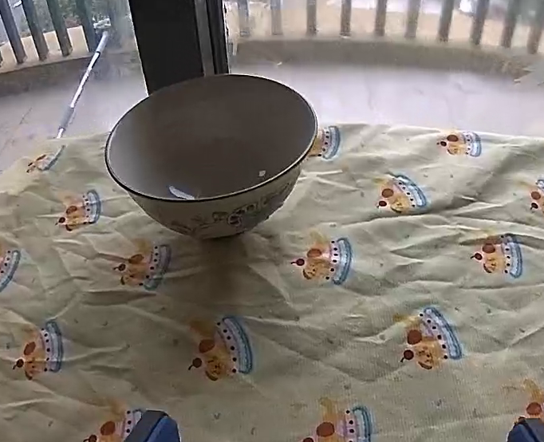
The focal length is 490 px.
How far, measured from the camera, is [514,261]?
297mm

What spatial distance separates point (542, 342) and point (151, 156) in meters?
0.27

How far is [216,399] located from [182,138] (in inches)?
6.87

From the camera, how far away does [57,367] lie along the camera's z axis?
265 mm

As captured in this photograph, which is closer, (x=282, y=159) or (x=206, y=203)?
(x=206, y=203)

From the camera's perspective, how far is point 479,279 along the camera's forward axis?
28.9 centimetres

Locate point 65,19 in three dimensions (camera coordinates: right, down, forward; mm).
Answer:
(-964, -939, 1983)

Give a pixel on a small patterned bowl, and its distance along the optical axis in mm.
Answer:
(211, 156), 334 mm

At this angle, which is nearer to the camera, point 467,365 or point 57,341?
point 467,365

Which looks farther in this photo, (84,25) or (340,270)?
(84,25)

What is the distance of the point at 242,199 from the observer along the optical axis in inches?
10.10

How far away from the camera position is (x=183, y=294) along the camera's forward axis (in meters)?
0.29

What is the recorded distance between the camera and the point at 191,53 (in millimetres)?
500

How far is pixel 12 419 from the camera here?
0.24 m

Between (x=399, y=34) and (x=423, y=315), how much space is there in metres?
0.39

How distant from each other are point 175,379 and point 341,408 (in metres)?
0.09

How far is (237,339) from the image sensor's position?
0.27 metres

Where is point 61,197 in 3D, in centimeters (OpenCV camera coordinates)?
(-16.6, -2.2, 36.2)

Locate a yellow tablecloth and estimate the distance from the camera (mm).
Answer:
[413,288], 285 mm
